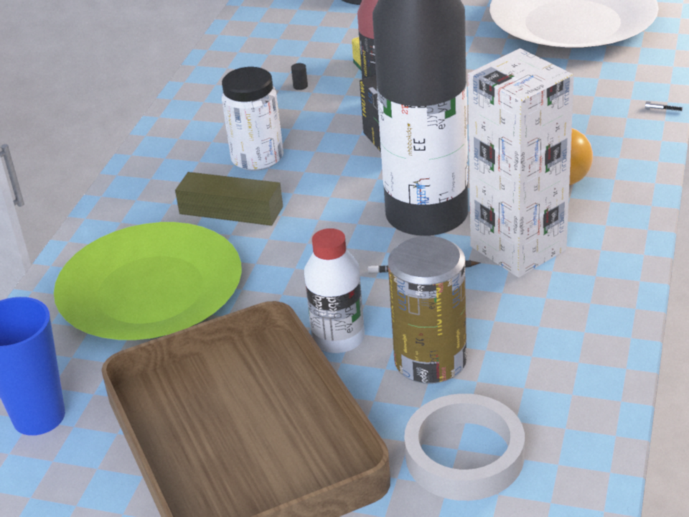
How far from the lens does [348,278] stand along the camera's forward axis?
3.721ft

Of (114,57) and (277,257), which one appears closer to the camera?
(277,257)

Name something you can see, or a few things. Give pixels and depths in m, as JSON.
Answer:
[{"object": "tray", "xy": [245, 421], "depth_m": 1.113}, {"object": "plate", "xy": [573, 20], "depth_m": 1.649}]

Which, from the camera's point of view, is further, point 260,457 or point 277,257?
point 277,257

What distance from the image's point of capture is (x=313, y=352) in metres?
1.14

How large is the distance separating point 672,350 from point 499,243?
1218 millimetres

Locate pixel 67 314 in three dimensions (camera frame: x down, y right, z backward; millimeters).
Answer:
(54, -267, -1225)

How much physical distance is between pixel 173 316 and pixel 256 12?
2.116ft

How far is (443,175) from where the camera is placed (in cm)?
127.0

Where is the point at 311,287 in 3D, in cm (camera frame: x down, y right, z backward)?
(2.6, -3.0, -114.3)

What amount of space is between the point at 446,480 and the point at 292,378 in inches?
7.80

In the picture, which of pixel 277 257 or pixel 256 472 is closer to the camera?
pixel 256 472

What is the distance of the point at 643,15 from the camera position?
161.9 centimetres

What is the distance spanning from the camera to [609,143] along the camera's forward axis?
1.42 metres

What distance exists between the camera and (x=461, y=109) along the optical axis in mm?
1244

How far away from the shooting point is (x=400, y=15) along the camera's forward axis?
1.17 m

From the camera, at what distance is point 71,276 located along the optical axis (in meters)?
1.28

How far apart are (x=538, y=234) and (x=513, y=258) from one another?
0.110ft
